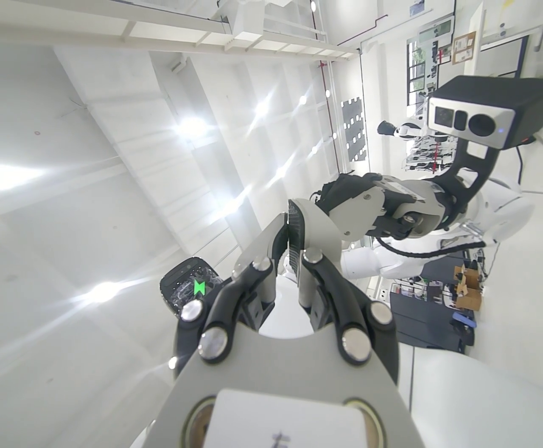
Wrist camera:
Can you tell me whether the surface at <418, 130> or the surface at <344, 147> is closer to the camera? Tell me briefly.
The surface at <418, 130> sits closer.
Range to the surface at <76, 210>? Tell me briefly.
203 cm, roughly.
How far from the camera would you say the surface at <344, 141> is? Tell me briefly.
The depth is 644 cm.
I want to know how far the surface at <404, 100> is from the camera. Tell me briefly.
Around 494 cm.
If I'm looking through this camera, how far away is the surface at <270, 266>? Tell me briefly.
9 cm from the camera.
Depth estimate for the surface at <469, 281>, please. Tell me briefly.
The surface at <469, 281> sits about 241 cm away.
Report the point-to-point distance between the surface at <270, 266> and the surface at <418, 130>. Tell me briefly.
About 359 cm, straight-line.
